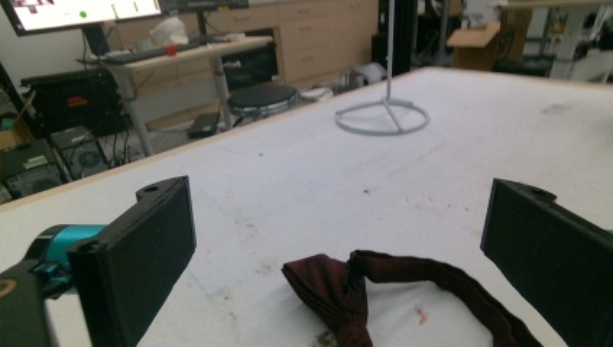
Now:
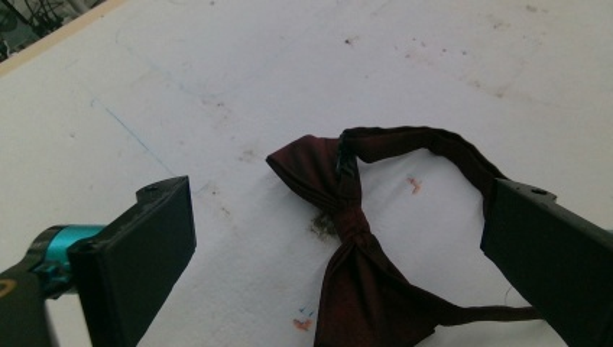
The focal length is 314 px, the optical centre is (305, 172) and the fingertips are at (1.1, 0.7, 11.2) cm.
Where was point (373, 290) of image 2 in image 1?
out of view
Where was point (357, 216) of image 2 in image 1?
[361, 330]
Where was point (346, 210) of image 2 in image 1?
[350, 323]
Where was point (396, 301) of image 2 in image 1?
out of view
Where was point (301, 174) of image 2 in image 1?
[311, 283]
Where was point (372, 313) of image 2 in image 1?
out of view
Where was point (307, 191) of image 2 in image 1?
[314, 300]
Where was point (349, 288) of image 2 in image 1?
out of view
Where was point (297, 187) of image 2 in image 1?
[305, 294]
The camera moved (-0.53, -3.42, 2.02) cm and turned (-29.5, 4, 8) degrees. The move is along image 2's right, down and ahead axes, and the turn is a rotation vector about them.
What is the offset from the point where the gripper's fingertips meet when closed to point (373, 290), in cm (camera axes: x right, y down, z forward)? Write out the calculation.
Match in image 1: out of view, so can't triangulate
Estimated depth ≈ 14.1 cm
Right of the camera = (x - centre x) * depth / focal length = (373 - 305) * 14.1 / 314 = 3.1 cm
Down from the camera = (y - centre y) * depth / focal length = (290 - 172) * 14.1 / 314 = 5.3 cm
From the fingertips = (right, down, depth) - fingertips = (3.1, 5.3, 14.1) - (1.1, 0.7, 11.2) = (2.0, 4.6, 2.9) cm
If I closed now, would that point be between the fingertips? no
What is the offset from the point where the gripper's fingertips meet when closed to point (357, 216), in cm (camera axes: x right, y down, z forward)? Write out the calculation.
Match in image 1: (361, 330)
Lens distortion: small
Corrected for the turn = (361, 330) rotated by (29.5, -4, -8) degrees = (342, 150)
Disparity in y = 150 - 216 = -66 px
Pixels from centre = 150 - 172 = -22 px
Depth = (focal length * move down - pixels from centre * move ahead) / disparity = (314 * (-3.42) - (-22) * 2.02) / (-66) = (-1073.88 - (-44.44)) / (-66) = -1029.44 / (-66) = 15.6 cm
Right of the camera = (x - centre x) * depth / focal length = (357 - 305) * 15.6 / 314 = 2.6 cm
Down from the camera = (y - centre y) * depth / focal length = (216 - 172) * 15.6 / 314 = 2.2 cm
From the fingertips = (right, down, depth) - fingertips = (2.6, 2.2, 15.6) - (1.1, 0.7, 11.2) = (1.5, 1.5, 4.4) cm
If I closed now, would that point be between the fingertips? no
